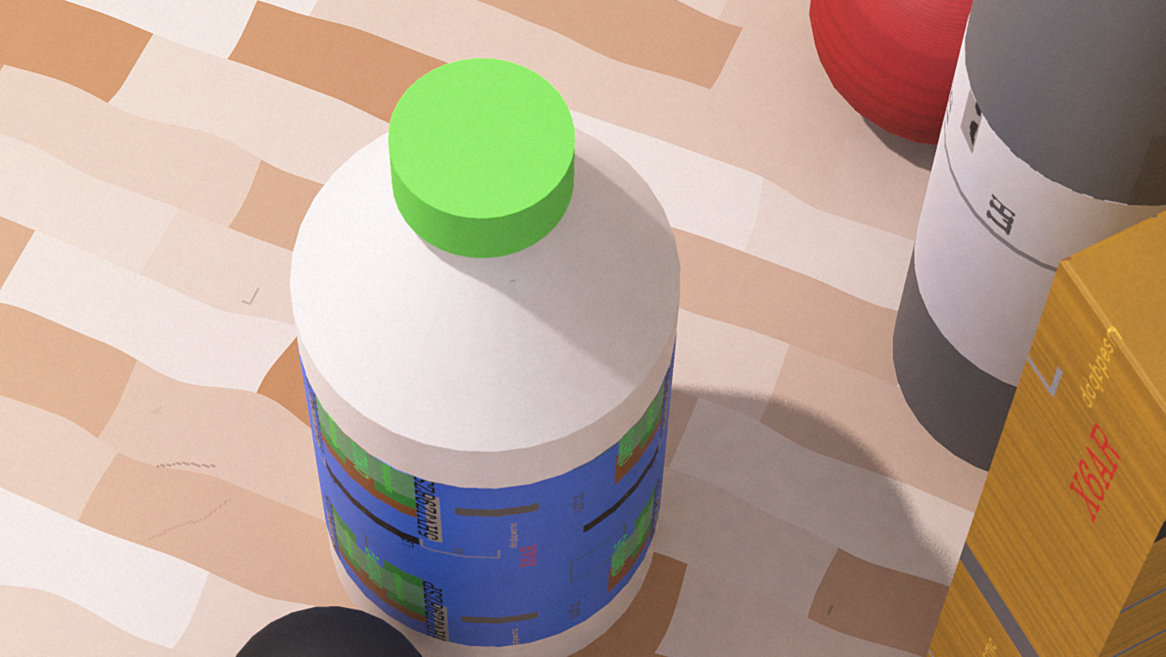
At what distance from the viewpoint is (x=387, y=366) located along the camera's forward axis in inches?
18.89

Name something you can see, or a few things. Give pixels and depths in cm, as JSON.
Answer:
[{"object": "bottle", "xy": [488, 368], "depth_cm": 47.5}]

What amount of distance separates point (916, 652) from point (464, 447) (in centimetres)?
13.8

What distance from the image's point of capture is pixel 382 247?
475 mm

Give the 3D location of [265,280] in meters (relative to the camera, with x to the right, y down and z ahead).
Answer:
(-0.069, -0.010, 0.616)

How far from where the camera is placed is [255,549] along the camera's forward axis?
58.7 cm

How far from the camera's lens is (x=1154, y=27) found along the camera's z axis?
0.46 metres

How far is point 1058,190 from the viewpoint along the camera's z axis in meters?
0.50

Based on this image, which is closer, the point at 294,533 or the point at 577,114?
the point at 294,533

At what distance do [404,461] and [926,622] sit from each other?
140 mm

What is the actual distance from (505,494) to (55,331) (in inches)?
5.98

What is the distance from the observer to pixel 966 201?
0.53 metres

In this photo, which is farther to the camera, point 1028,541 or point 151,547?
point 151,547

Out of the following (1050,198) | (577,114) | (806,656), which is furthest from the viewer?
(577,114)

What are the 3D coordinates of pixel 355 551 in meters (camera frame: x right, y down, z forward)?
(-0.044, 0.043, 0.550)

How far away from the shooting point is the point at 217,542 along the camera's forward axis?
0.59 m

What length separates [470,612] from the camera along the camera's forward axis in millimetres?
547

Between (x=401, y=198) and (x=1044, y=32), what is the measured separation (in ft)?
0.36
